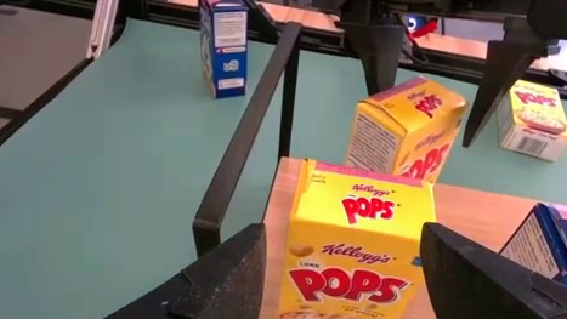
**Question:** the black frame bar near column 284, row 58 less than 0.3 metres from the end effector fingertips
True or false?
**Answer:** true

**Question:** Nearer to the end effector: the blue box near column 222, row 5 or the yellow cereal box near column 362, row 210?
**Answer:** The yellow cereal box is closer.

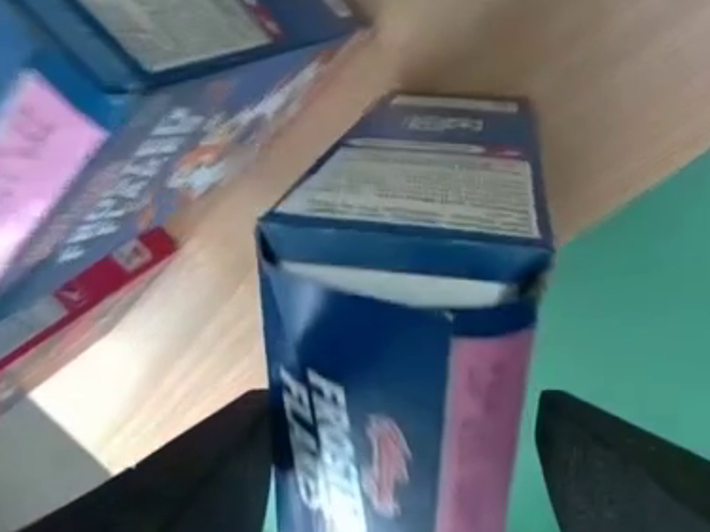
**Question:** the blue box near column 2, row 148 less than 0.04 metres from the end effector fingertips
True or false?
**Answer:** false

